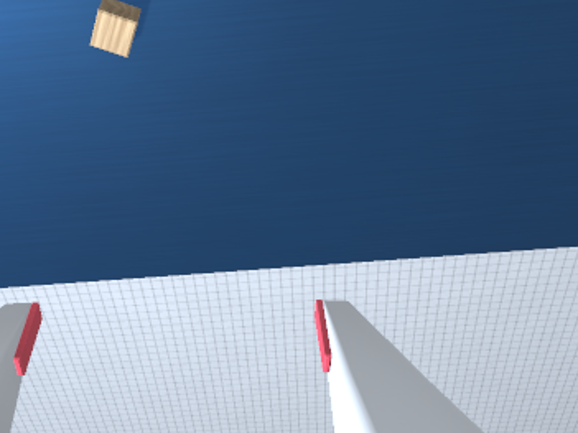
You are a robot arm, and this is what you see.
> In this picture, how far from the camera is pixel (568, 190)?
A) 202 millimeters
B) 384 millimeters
B) 384 millimeters
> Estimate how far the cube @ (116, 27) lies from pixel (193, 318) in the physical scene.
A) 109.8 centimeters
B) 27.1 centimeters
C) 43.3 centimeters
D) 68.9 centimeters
A) 109.8 centimeters
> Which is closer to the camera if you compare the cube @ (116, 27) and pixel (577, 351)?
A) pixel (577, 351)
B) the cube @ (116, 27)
B) the cube @ (116, 27)
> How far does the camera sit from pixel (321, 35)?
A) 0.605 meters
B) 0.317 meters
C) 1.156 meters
B) 0.317 meters
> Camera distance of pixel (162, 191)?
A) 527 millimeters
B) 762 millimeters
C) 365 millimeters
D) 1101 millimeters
C) 365 millimeters
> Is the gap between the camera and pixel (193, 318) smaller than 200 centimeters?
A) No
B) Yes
B) Yes
